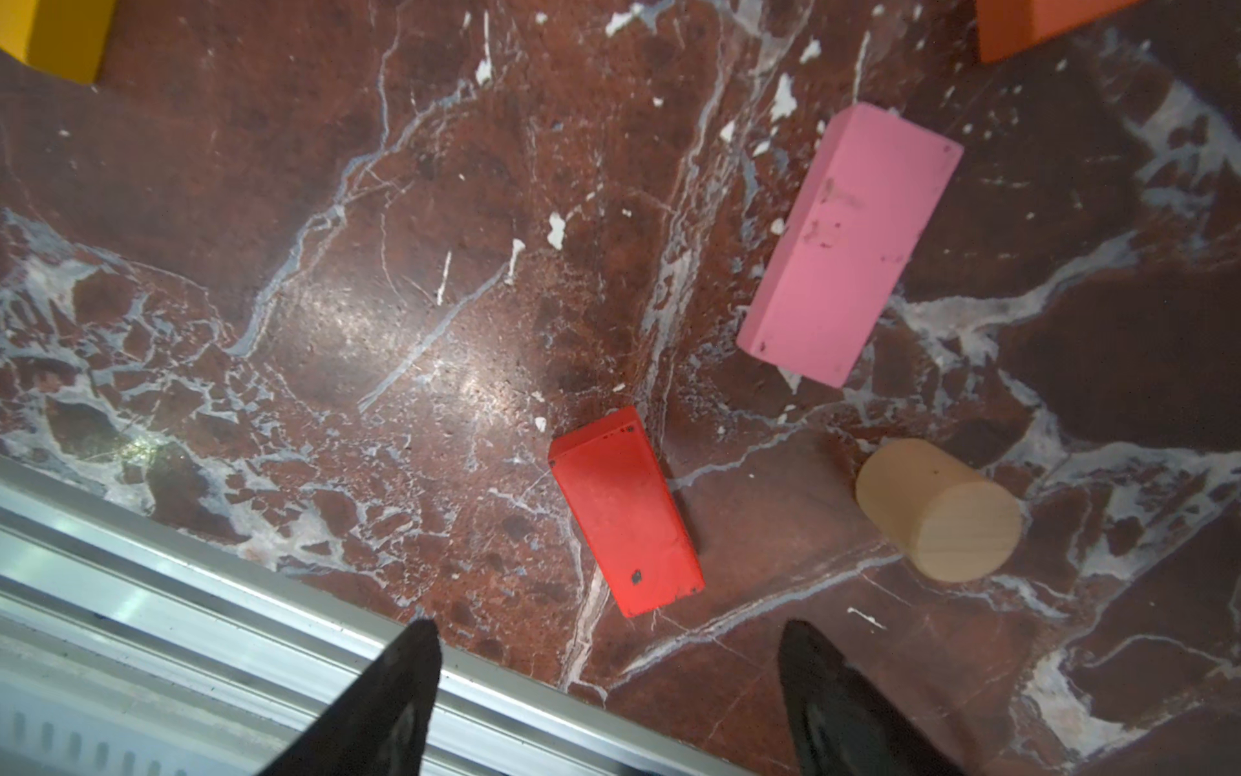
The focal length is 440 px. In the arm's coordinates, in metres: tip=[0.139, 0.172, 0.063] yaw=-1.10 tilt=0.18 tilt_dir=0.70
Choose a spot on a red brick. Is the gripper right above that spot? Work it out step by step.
Red brick: at (624, 511)
Spot straight below the gripper: (605, 521)
Error right in the picture ≈ 0.006 m
Error up in the picture ≈ 0.004 m
Picture right, in the arm's axes = (cos(yaw), sin(yaw)) = (cos(-1.10), sin(-1.10)) = (0.454, -0.891)
Picture up, in the arm's axes = (-sin(yaw), cos(yaw)) = (0.891, 0.454)
Move = error right * picture right + error up * picture up = 0.006 * (0.454, -0.891) + 0.004 * (0.891, 0.454) = (0.006, -0.004) m
New position = tip + move = (0.139, 0.172) + (0.006, -0.004) = (0.145, 0.168) m
Distance to move = sqrt(0.006^2 + (-0.004)^2) = 0.007 m
Lined up (within 0.02 m)? 0.007 < 0.02, so yes
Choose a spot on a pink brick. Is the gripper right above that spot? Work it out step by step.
Pink brick: at (848, 244)
Spot straight below the gripper: (605, 521)
Error right in the picture ≈ 0.062 m
Error up in the picture ≈ 0.077 m
Picture right, in the arm's axes = (cos(yaw), sin(yaw)) = (cos(-1.10), sin(-1.10)) = (0.454, -0.891)
Picture up, in the arm's axes = (-sin(yaw), cos(yaw)) = (0.891, 0.454)
Move = error right * picture right + error up * picture up = 0.062 * (0.454, -0.891) + 0.077 * (0.891, 0.454) = (0.097, -0.020) m
New position = tip + move = (0.139, 0.172) + (0.097, -0.020) = (0.236, 0.152) m
Distance to move = sqrt(0.097^2 + (-0.020)^2) = 0.099 m
Lined up (within 0.02 m)? 0.099 >= 0.02, so no
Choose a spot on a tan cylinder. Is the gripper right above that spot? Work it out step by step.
Tan cylinder: at (941, 511)
Spot straight below the gripper: (605, 521)
Error right in the picture ≈ 0.089 m
Error up in the picture ≈ 0.014 m
Picture right, in the arm's axes = (cos(yaw), sin(yaw)) = (cos(-1.10), sin(-1.10)) = (0.454, -0.891)
Picture up, in the arm's axes = (-sin(yaw), cos(yaw)) = (0.891, 0.454)
Move = error right * picture right + error up * picture up = 0.089 * (0.454, -0.891) + 0.014 * (0.891, 0.454) = (0.053, -0.073) m
New position = tip + move = (0.139, 0.172) + (0.053, -0.073) = (0.192, 0.099) m
Distance to move = sqrt(0.053^2 + (-0.073)^2) = 0.090 m
Lined up (within 0.02 m)? 0.090 >= 0.02, so no
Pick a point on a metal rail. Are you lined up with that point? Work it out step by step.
Metal rail: at (201, 590)
Spot straight below the gripper: (605, 521)
Error right in the picture ≈ -0.154 m
Error up in the picture ≈ -0.040 m
Picture right, in the arm's axes = (cos(yaw), sin(yaw)) = (cos(-1.10), sin(-1.10)) = (0.454, -0.891)
Picture up, in the arm's axes = (-sin(yaw), cos(yaw)) = (0.891, 0.454)
Move = error right * picture right + error up * picture up = -0.154 * (0.454, -0.891) + (-0.040) * (0.891, 0.454) = (-0.106, 0.119) m
New position = tip + move = (0.139, 0.172) + (-0.106, 0.119) = (0.033, 0.291) m
Distance to move = sqrt((-0.106)^2 + 0.119^2) = 0.159 m
Lined up (within 0.02 m)? 0.159 >= 0.02, so no
